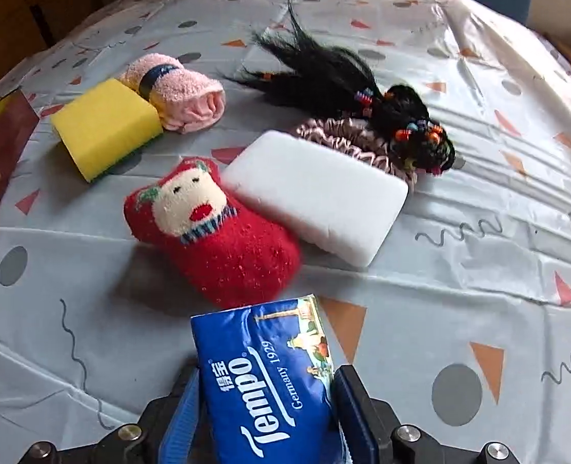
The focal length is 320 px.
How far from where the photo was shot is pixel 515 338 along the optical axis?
13.8cm

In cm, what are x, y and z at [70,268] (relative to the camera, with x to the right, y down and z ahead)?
(-13.4, 1.7, 16.4)

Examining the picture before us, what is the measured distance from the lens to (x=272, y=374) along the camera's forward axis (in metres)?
0.103

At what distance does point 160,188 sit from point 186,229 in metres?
0.024

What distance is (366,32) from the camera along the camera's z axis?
359mm

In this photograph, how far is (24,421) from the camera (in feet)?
0.350

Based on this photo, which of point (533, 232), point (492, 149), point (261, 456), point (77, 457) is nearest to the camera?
point (77, 457)

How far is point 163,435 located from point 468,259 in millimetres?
179

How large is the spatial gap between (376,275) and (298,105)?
0.155 meters

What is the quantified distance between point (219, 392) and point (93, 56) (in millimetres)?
510

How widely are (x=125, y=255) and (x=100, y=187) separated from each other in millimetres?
70

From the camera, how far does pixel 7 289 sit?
15.4 centimetres

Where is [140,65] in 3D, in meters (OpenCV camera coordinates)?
(-0.127, -0.160, 0.239)

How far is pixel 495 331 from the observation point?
0.141 m

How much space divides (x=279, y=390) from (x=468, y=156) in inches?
8.79

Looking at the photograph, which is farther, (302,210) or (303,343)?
(302,210)

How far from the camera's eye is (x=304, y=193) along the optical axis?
0.543 feet

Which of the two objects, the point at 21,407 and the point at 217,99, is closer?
the point at 21,407

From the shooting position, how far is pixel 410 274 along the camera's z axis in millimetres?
162

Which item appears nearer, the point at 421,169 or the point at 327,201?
the point at 327,201

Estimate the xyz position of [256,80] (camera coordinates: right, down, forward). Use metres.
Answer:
(-0.022, -0.127, 0.241)

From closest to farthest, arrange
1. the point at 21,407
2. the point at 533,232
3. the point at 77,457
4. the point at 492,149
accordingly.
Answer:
the point at 77,457 → the point at 21,407 → the point at 533,232 → the point at 492,149

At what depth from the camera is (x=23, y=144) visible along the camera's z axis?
0.811 ft
